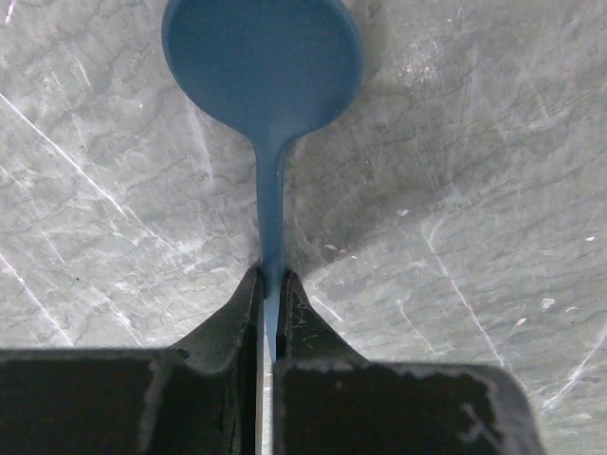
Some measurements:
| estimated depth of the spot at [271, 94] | 9.4 centimetres |
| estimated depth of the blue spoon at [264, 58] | 8.9 centimetres |
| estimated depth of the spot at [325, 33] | 8.6 centimetres |
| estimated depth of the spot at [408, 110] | 10.2 centimetres |
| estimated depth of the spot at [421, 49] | 9.2 centimetres |
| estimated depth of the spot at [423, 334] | 16.9 centimetres |
